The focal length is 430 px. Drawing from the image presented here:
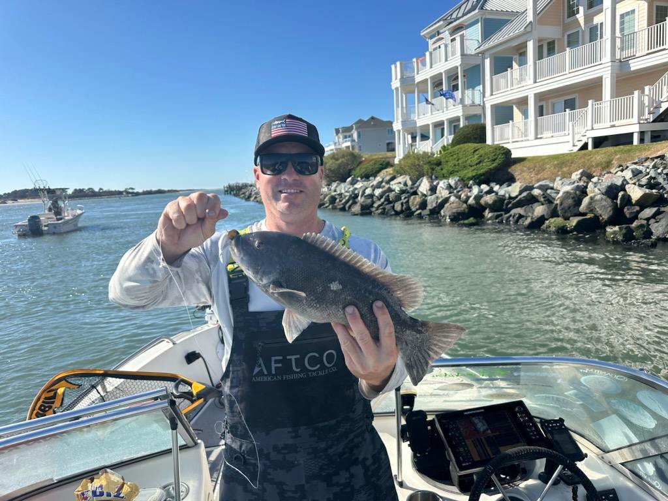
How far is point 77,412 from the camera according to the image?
8.17 ft

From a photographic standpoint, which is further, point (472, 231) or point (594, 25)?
point (594, 25)

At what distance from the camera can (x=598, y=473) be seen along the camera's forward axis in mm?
3600

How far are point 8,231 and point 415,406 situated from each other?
67.7 meters

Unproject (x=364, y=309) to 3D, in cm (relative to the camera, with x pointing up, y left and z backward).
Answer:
(-32, -17, -236)

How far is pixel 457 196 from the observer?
30.7 m

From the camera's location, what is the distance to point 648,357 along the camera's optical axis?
349 inches

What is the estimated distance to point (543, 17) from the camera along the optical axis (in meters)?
31.8

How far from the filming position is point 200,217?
7.67 ft

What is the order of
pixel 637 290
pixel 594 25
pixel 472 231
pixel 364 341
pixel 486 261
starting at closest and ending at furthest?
pixel 364 341
pixel 637 290
pixel 486 261
pixel 472 231
pixel 594 25

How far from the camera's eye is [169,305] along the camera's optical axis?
2.70m

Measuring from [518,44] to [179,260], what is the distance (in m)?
38.9

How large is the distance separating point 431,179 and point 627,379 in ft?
111

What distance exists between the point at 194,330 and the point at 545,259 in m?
14.4

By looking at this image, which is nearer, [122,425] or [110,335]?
[122,425]

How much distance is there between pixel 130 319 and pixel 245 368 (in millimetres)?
13126

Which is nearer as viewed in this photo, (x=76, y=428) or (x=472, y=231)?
(x=76, y=428)

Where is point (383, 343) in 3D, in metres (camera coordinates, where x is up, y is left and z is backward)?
(-0.50, -0.27, -2.32)

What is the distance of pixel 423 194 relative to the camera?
34688 mm

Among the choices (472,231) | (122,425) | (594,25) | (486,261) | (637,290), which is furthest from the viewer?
(594,25)

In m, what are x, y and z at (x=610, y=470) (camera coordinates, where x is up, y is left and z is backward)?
(-1.85, -2.33, -3.61)

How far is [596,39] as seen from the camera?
3016 centimetres

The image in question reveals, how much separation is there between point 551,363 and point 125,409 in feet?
11.2
